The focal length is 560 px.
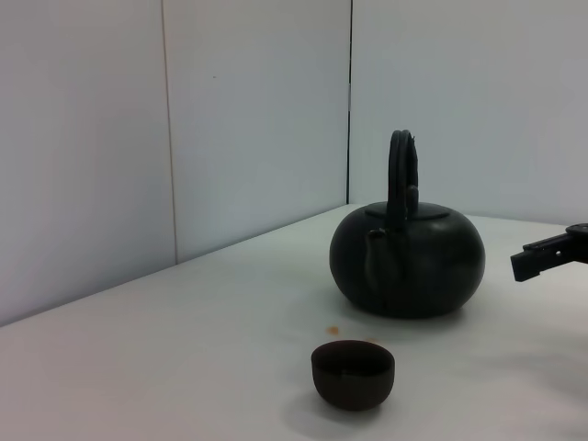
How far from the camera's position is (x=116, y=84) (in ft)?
1.80

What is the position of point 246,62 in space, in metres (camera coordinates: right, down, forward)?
(-0.052, -0.202, 0.708)

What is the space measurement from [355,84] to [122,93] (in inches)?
18.86

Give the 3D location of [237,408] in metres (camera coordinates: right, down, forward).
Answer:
(-0.031, 0.116, 0.351)

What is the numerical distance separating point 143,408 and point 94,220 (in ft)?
0.83

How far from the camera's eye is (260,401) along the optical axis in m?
0.36

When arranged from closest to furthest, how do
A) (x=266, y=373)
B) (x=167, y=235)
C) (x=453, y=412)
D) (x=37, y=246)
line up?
(x=453, y=412) < (x=266, y=373) < (x=37, y=246) < (x=167, y=235)

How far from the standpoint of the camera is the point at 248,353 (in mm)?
425

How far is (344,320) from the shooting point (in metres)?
0.48

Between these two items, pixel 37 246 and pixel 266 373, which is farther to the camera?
pixel 37 246

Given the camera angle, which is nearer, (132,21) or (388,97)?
(132,21)

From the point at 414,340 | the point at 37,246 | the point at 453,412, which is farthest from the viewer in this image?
the point at 37,246

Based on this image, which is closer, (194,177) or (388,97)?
(194,177)

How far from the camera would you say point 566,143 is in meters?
0.79

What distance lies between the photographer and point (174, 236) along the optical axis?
648 millimetres

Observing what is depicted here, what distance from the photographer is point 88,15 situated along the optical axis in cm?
51.4

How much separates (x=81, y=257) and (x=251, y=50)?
1.107 feet

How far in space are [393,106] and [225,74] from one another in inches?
13.34

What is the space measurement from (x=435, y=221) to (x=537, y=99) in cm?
44.0

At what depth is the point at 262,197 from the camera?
0.78 meters

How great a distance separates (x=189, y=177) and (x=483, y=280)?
343 mm

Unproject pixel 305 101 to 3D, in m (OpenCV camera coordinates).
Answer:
(0.026, -0.181, 0.832)

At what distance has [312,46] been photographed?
2.711 ft
